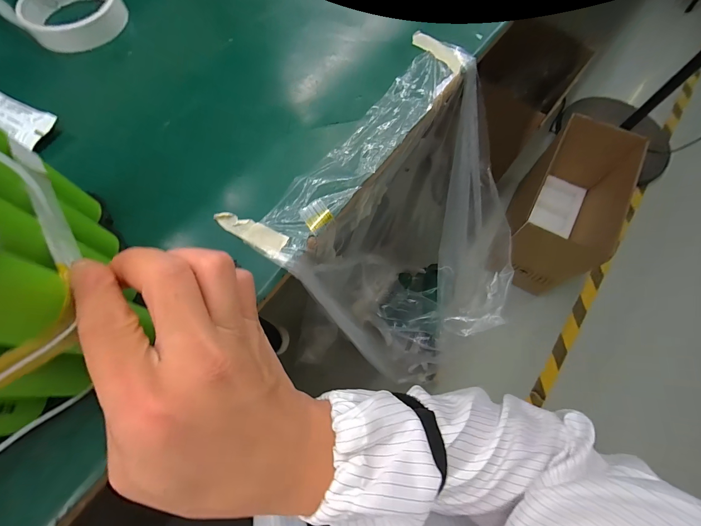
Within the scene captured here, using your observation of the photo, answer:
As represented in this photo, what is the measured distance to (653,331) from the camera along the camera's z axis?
110.6 cm

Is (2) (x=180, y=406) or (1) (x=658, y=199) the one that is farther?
(1) (x=658, y=199)

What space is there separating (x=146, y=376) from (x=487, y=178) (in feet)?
1.45

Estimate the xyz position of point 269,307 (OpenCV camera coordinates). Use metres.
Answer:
(-0.198, 0.108, 0.768)

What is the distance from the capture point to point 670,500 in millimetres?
157

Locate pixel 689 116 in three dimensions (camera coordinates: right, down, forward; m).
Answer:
(1.142, -0.492, 1.057)

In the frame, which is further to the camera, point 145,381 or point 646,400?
point 646,400

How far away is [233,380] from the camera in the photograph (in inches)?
5.43

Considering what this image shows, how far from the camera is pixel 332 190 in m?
0.25

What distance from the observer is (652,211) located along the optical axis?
1202mm

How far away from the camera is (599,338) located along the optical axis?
53.62 inches

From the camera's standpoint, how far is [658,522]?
154 millimetres

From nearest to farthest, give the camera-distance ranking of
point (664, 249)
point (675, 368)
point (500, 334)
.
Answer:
point (500, 334)
point (675, 368)
point (664, 249)

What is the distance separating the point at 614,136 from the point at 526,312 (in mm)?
530

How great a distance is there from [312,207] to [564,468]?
238 mm

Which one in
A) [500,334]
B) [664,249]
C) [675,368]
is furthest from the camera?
[664,249]

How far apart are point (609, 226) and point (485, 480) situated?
781mm

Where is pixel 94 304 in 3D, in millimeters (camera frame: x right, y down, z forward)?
(-107, 17, 131)

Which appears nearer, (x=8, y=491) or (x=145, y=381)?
(x=145, y=381)

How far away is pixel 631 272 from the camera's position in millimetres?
1278

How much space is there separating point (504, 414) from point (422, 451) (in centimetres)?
8.9

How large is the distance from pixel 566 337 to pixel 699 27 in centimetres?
150.3

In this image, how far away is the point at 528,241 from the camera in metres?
0.79
